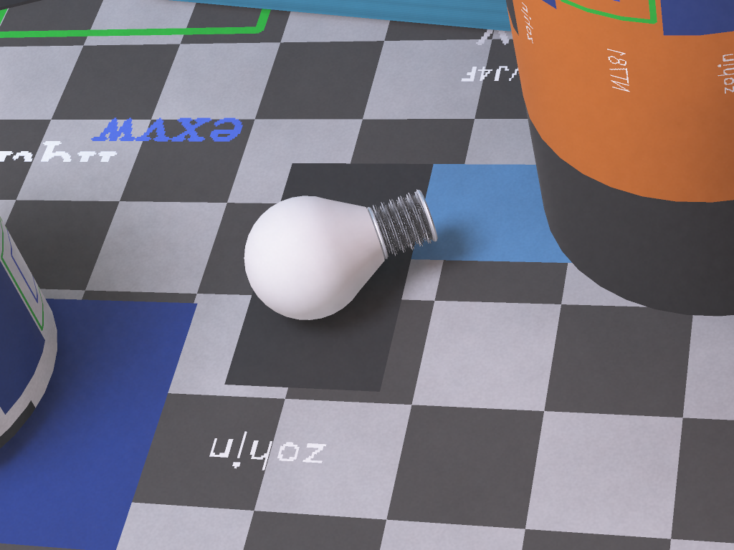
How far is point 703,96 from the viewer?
0.336 m

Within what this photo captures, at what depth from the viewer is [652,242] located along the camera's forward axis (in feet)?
1.234

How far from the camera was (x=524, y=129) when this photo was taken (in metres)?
0.442

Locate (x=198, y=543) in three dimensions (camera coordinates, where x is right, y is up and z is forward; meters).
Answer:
(-0.038, -0.061, 0.378)

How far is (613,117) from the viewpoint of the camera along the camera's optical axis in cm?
35.1

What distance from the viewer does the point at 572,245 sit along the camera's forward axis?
40.2cm

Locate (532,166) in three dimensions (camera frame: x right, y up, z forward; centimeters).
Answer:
(4.3, 2.8, 43.3)

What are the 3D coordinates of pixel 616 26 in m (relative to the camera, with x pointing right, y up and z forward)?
(0.049, 0.049, 0.329)

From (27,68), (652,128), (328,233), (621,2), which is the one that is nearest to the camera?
(621,2)

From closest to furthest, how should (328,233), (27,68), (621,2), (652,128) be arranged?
(621,2), (652,128), (328,233), (27,68)

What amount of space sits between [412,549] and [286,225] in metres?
0.083

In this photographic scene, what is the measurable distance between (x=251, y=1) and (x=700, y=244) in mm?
180

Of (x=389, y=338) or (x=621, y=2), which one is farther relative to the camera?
(x=389, y=338)

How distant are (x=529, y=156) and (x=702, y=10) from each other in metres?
0.120

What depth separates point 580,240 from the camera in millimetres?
396

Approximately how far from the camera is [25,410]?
1.321 feet

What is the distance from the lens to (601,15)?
32.9 cm

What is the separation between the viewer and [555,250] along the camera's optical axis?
0.413 m

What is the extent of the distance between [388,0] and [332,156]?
54 millimetres

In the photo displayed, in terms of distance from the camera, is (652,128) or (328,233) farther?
(328,233)

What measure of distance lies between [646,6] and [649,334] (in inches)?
3.78
